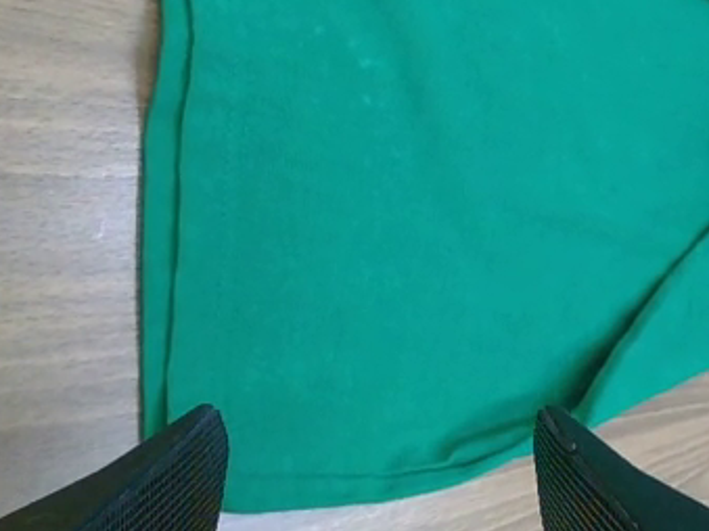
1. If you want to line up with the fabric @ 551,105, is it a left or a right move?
right
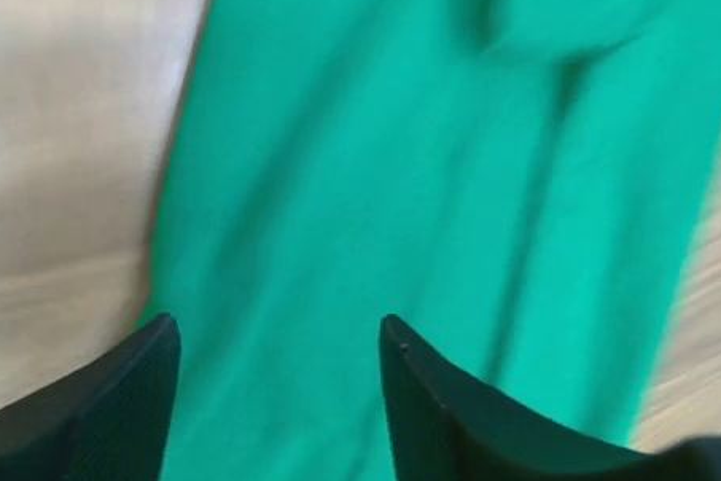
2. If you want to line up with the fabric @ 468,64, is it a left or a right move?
right
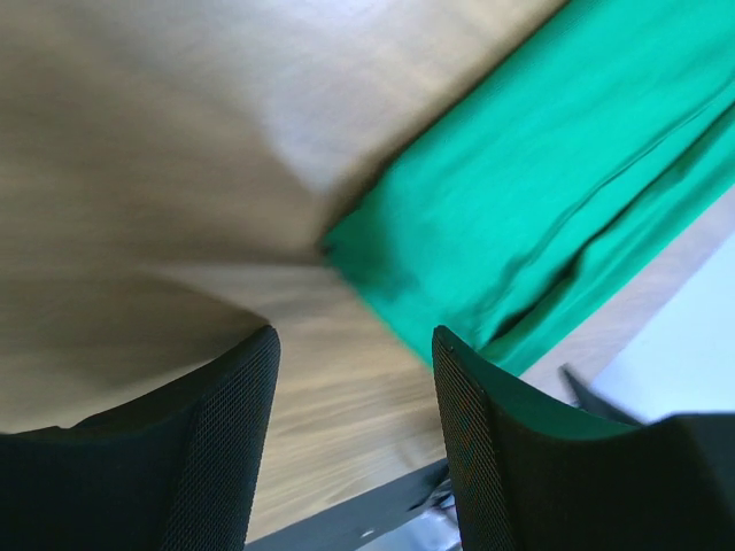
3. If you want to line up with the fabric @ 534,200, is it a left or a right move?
right
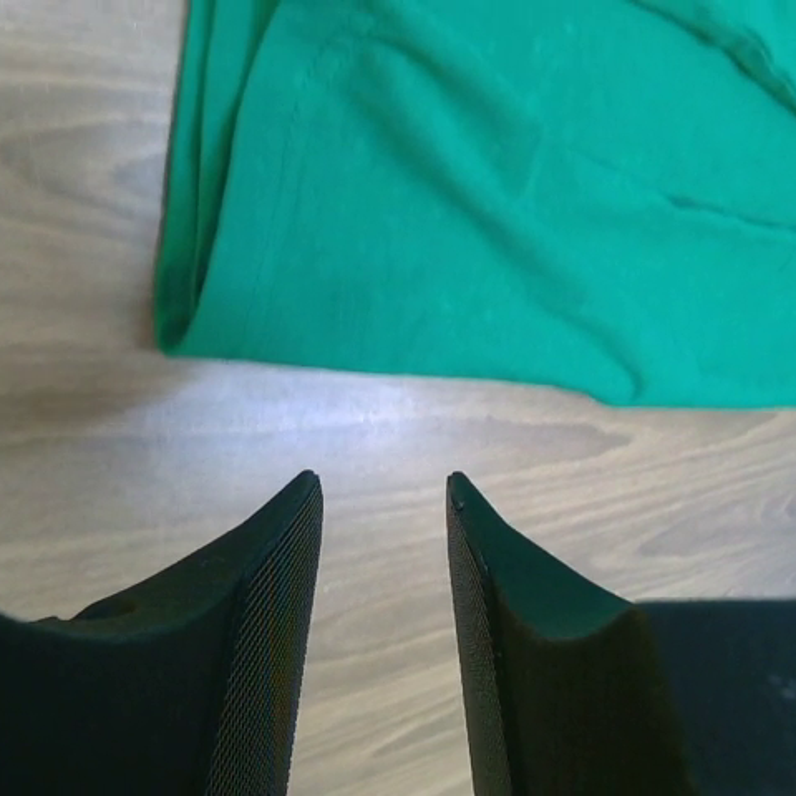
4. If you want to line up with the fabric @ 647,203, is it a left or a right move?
right
